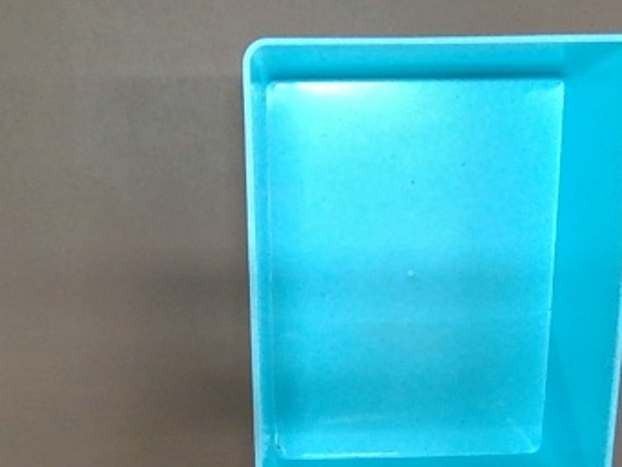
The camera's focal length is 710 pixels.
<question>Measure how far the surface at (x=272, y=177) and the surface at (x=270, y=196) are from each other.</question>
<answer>1.4 cm</answer>
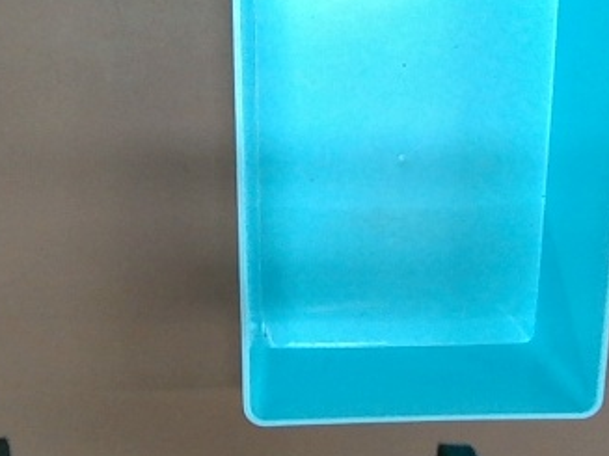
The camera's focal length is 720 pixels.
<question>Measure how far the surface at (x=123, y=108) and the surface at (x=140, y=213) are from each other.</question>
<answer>7.9 cm</answer>
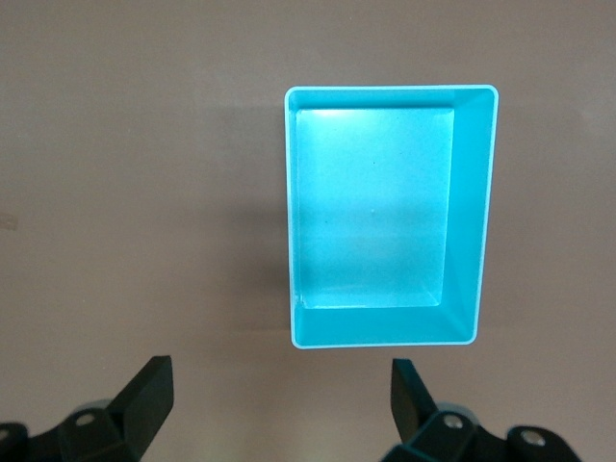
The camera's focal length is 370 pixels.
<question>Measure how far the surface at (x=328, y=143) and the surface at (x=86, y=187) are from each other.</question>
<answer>34.8 cm</answer>
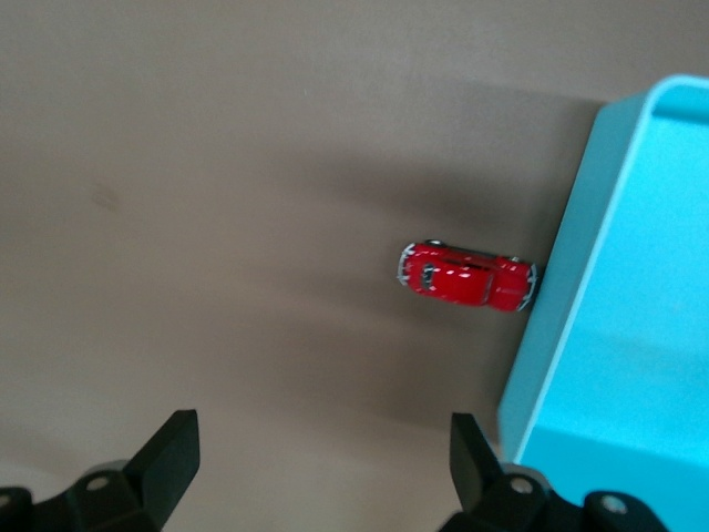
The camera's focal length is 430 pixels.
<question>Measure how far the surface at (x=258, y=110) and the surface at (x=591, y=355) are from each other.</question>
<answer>36.8 cm</answer>
